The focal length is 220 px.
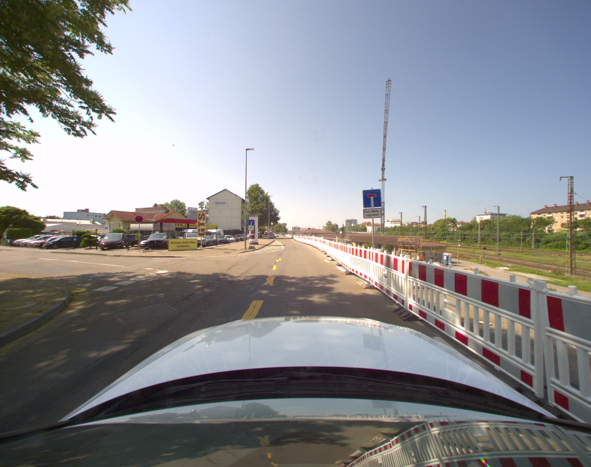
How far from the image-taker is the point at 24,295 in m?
5.18

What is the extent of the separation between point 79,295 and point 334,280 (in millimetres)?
6963

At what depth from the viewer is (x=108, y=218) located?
50.5m

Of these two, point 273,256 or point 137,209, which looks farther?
point 137,209

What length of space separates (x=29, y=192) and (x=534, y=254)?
109 metres

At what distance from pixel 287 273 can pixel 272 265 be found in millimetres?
2663

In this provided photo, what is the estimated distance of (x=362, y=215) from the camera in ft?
24.6

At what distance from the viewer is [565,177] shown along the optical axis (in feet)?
108

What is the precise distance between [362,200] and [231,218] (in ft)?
217

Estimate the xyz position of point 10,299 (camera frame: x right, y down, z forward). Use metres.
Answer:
(-6.33, 1.46, 4.85)

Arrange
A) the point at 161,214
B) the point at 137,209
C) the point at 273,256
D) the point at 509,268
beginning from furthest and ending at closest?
the point at 137,209, the point at 161,214, the point at 509,268, the point at 273,256

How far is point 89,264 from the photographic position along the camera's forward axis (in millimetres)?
12081

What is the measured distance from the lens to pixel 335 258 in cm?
1146

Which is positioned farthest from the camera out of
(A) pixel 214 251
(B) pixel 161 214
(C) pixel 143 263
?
(B) pixel 161 214

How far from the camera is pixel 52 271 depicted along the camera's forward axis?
9737 mm

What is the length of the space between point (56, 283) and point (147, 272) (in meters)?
2.93

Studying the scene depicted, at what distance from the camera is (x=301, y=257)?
14464 millimetres

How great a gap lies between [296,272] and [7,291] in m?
7.92

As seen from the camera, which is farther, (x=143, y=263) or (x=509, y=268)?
(x=509, y=268)

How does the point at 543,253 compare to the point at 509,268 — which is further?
the point at 543,253

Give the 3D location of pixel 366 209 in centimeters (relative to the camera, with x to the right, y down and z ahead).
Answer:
(224, -77, 745)

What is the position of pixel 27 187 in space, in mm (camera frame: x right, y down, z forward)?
(-9368, -1519, 7603)

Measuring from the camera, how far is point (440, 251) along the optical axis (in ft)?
145
